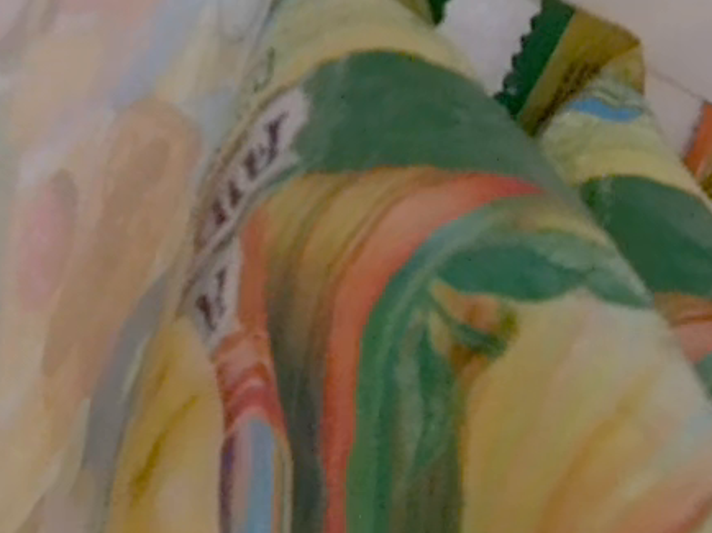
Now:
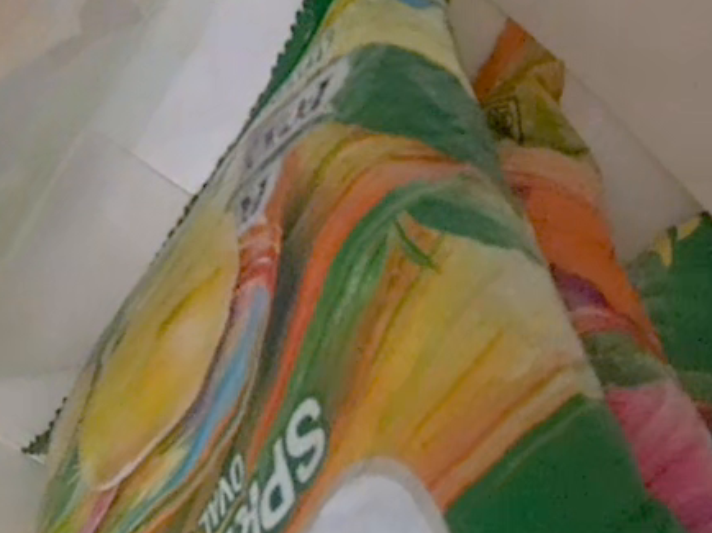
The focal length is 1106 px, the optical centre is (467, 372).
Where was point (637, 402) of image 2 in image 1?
moved
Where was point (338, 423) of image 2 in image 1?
moved
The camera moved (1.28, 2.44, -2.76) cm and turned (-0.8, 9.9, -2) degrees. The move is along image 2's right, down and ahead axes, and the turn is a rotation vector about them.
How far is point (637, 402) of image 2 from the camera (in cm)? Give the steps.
Match in image 1: it moved, so can't triangulate
Depth ≈ 13.1 cm
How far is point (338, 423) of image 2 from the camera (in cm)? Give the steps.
Match in image 1: it moved, so can't triangulate
Depth ≈ 14.1 cm
